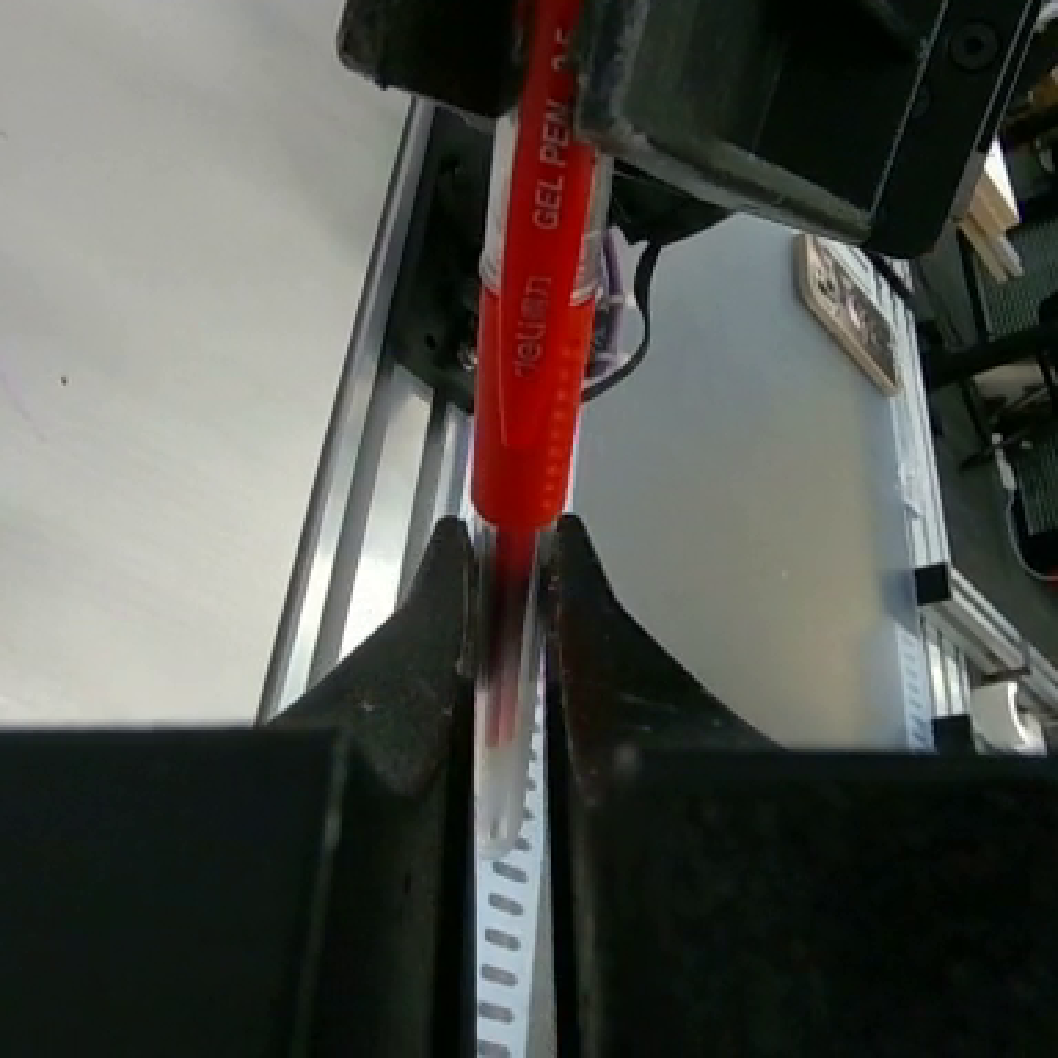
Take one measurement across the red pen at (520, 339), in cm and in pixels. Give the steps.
True size ≈ 1.1 cm
Endpoints: (480, 335), (587, 346)
Apparent size = √((587 - 480)² + (346 - 335)²) = 108 px
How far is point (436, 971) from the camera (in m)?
0.061
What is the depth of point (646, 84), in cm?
8.2
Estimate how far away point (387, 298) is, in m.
0.436
